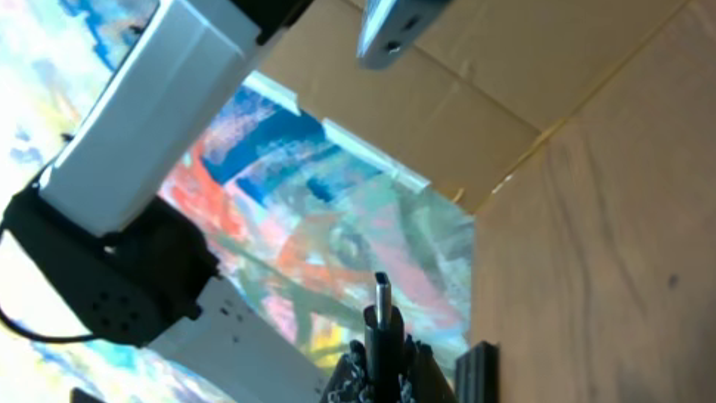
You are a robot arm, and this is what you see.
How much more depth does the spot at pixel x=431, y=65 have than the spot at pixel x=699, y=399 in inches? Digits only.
17.8
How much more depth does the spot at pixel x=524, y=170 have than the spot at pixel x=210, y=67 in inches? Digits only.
22.2
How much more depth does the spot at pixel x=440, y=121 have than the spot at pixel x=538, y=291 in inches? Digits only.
9.9
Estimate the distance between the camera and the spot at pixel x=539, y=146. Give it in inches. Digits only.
32.0
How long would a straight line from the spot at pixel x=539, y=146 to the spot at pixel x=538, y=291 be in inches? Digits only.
12.4
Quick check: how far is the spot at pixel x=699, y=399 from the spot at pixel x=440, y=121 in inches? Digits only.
23.2
